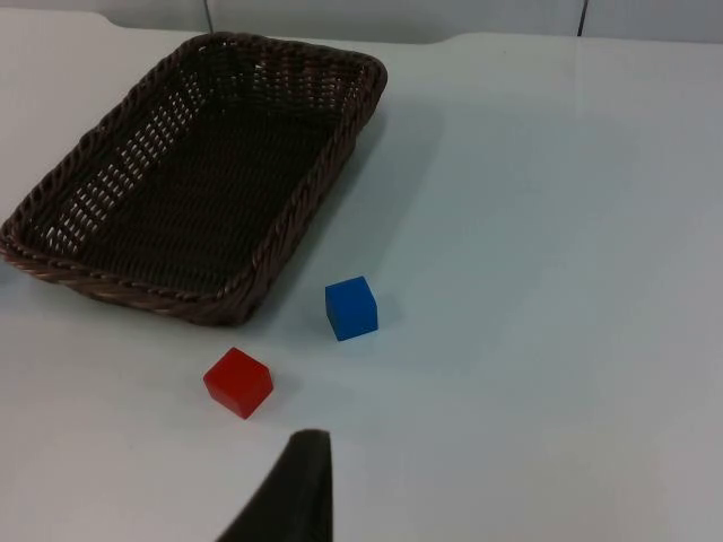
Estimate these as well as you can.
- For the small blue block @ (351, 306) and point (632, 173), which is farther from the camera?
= point (632, 173)
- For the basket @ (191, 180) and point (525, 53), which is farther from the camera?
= point (525, 53)
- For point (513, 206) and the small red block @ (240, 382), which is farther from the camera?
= point (513, 206)
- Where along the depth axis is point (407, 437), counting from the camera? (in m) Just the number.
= 0.430
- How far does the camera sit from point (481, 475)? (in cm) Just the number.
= 41.2
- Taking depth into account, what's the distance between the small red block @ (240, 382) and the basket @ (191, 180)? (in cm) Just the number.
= 22.3
